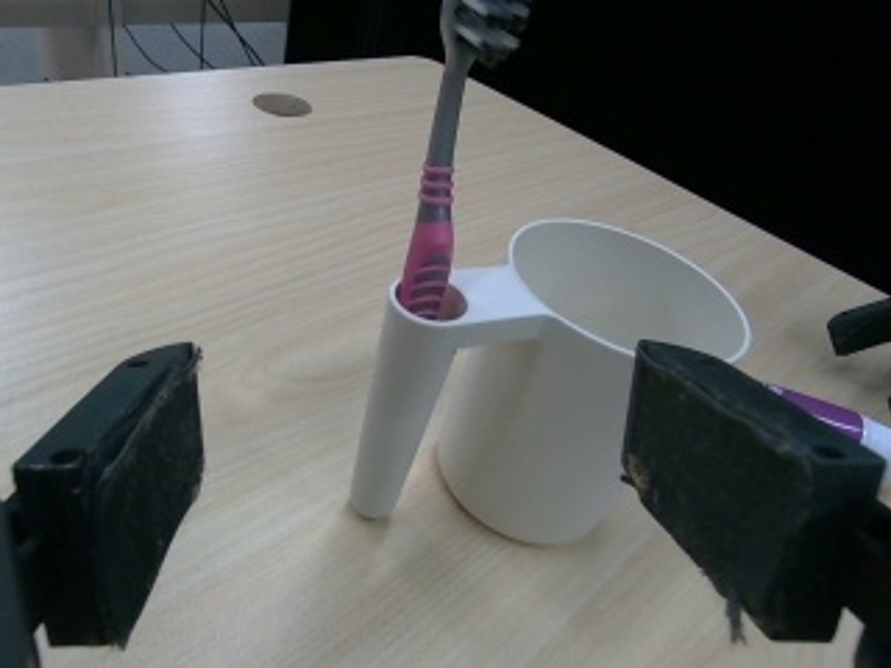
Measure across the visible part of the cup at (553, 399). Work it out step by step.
Actual span ≈ 11.6 cm
Opposite edges: (530, 540), (583, 222)
Span in pixels = sqrt((583 - 530)^2 + (540 - 222)^2) = 322 px
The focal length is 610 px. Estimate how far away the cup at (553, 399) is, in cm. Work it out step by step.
Distance = focal length * actual span / span in pixels = 610 * 11.6 / 322 = 22.0 cm
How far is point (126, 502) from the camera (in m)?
0.071
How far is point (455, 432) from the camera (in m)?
0.224
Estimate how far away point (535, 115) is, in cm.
59.9
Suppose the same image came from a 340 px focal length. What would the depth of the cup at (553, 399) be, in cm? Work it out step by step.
Distance = focal length * actual span / span in pixels = 340 * 11.6 / 322 = 12.2 cm
